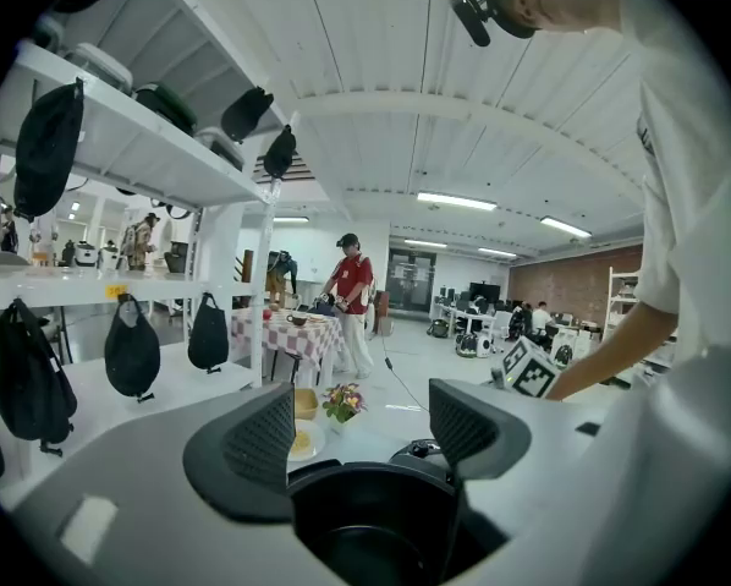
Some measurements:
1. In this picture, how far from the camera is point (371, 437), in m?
0.46
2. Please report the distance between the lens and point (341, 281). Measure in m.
2.08
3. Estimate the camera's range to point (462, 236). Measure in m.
4.43
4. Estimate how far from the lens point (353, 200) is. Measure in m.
3.63
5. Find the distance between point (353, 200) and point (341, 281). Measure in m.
2.40
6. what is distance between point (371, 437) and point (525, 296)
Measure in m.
5.74
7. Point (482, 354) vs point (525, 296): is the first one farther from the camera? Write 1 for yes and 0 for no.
0
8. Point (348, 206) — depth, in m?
3.98
